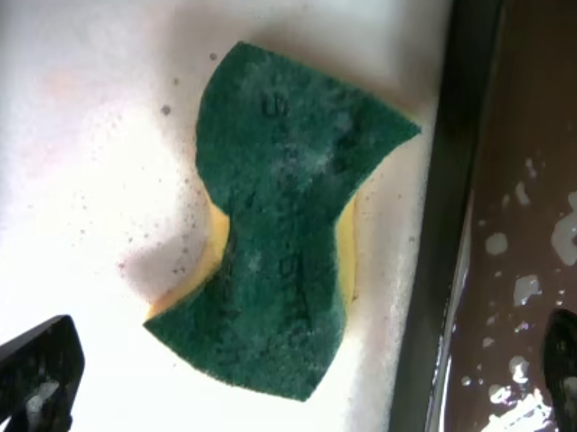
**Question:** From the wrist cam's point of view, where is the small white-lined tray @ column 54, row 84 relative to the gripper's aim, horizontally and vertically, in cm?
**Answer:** left: 9.7, up: 2.5

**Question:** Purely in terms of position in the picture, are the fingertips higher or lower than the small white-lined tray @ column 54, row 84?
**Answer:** Lower.

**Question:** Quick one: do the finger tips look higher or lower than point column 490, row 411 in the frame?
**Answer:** Higher.

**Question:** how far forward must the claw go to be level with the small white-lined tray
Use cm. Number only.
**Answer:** 10.1

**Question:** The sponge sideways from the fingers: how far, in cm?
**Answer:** left: 1.2

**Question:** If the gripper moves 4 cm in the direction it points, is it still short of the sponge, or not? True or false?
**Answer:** True.

